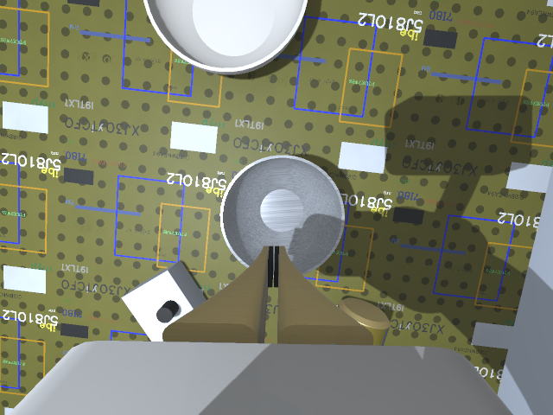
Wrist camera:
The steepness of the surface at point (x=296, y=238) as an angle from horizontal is 47 degrees.
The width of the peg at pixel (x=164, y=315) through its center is 1.6 centimetres.
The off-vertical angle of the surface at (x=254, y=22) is 90 degrees.
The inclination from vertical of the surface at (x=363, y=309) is 0 degrees.
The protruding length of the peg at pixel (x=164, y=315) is 1.5 centimetres.
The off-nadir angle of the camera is 7 degrees.
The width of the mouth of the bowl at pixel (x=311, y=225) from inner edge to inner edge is 10.6 centimetres.
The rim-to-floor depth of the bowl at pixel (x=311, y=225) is 5.3 centimetres.
